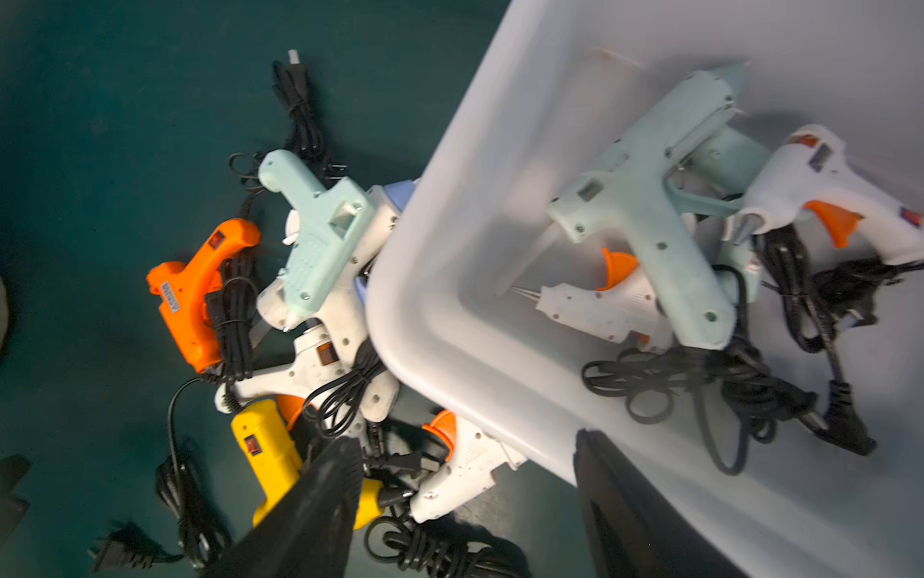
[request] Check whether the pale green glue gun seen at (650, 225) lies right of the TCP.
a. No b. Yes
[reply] b. Yes
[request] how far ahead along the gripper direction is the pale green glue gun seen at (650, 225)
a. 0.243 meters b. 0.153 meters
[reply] b. 0.153 meters
